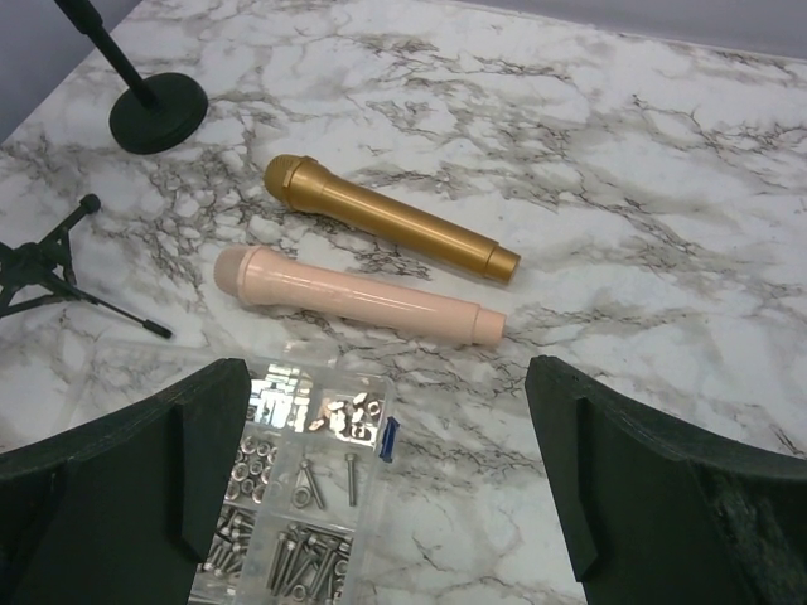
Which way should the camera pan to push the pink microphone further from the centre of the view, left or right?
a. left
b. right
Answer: b.
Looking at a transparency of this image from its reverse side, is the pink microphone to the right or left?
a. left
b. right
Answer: b.
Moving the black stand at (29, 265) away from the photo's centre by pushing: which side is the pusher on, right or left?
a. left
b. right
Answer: b.
